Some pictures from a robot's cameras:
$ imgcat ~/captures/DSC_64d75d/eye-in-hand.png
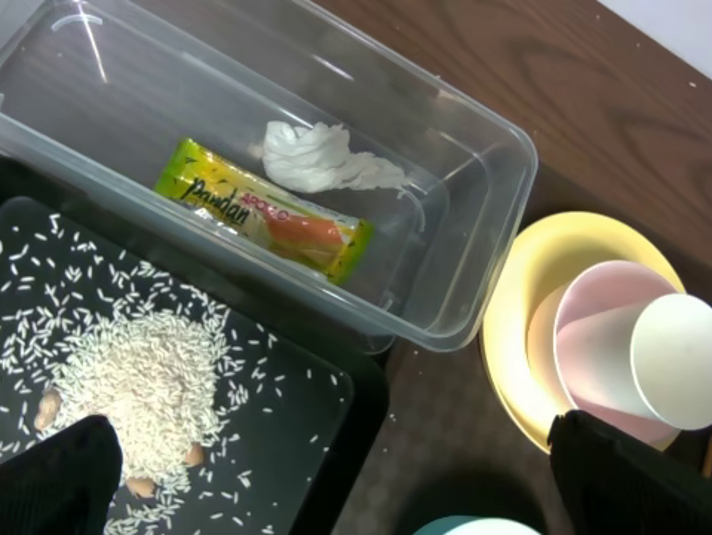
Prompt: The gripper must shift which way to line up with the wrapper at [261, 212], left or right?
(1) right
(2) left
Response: 2

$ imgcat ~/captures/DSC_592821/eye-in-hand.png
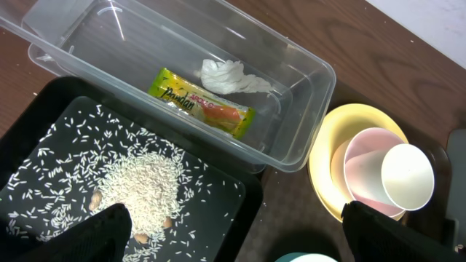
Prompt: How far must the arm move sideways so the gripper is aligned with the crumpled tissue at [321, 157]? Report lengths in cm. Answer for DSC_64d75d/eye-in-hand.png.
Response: Left 0.7 cm.

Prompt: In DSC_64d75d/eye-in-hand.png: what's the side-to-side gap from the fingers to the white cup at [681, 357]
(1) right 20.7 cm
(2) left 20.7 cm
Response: 1

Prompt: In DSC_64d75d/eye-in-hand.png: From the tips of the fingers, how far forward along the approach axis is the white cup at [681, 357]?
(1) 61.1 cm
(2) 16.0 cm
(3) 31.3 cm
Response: 2

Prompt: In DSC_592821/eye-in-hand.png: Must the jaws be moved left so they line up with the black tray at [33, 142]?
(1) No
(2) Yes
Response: 2

